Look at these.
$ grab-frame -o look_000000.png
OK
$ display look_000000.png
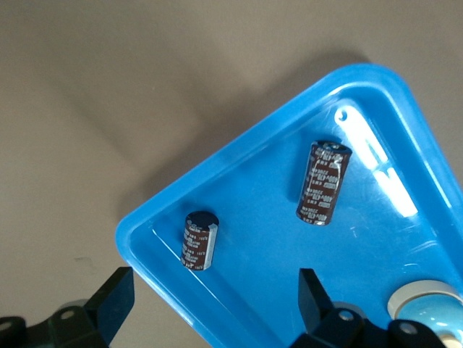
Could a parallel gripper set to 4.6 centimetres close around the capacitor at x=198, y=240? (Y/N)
Y
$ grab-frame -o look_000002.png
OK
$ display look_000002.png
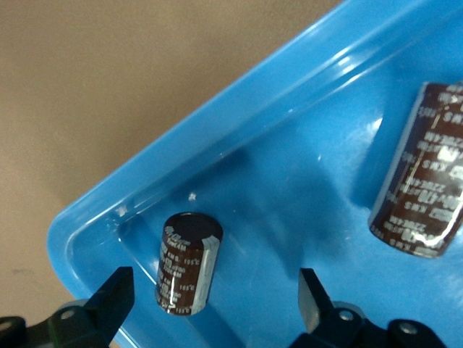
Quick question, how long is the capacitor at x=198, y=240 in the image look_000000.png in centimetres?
~5.2 centimetres
